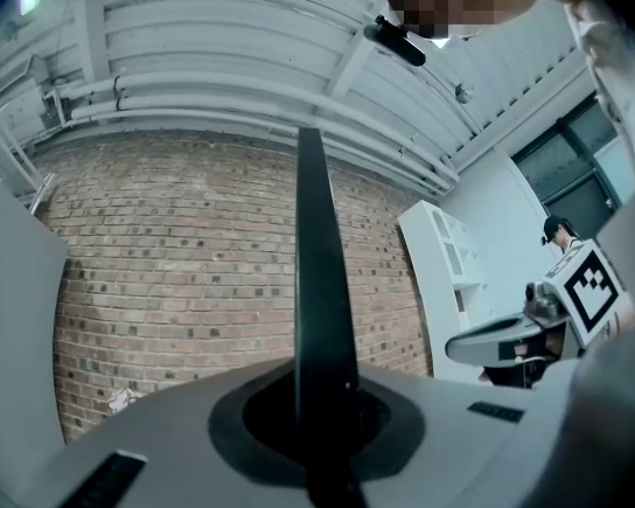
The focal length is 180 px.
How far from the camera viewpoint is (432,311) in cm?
106.5

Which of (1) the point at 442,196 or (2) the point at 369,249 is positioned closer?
(2) the point at 369,249

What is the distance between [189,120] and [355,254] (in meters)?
1.611

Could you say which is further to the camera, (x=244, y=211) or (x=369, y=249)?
(x=369, y=249)

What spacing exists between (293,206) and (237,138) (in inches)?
29.80

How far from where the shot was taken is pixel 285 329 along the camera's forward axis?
75.6cm

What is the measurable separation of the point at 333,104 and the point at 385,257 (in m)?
1.167

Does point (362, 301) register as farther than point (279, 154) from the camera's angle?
No

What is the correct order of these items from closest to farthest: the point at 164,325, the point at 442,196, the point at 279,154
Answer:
the point at 164,325, the point at 279,154, the point at 442,196

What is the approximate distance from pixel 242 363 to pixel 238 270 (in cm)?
42.2

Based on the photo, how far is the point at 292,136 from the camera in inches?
52.18

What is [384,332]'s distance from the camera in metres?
0.984

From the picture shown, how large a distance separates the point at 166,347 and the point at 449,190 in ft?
10.155

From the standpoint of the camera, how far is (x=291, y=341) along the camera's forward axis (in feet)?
2.440

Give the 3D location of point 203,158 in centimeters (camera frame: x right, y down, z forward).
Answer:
(-73.1, -64.3, 95.0)

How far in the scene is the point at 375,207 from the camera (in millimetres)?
1453

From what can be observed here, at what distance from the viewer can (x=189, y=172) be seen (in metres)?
0.867

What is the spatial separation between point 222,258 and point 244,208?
324 mm

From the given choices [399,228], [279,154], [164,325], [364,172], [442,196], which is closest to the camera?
[164,325]

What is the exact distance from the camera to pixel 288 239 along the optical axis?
963mm

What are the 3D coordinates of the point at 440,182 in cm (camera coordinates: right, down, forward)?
(151.5, -89.0, 187.9)

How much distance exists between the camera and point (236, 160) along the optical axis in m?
1.050

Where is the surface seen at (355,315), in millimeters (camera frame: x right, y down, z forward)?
(217, 346, 944)
